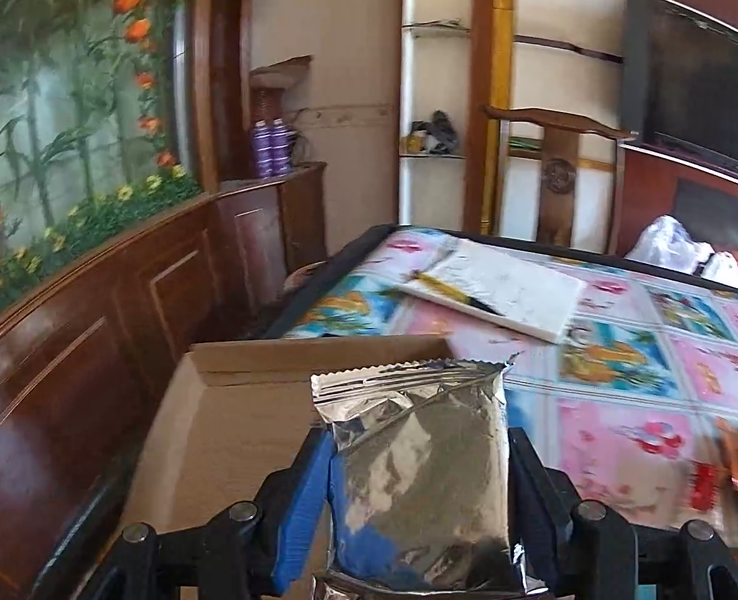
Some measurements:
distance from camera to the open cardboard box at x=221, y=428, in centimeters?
25.3 centimeters
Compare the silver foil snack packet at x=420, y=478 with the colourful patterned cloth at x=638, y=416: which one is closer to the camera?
The silver foil snack packet
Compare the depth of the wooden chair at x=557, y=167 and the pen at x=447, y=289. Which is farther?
The wooden chair
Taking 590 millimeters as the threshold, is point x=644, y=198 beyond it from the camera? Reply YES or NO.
YES
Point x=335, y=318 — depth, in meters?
0.399 meters
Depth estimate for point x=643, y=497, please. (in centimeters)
18.1 centimeters
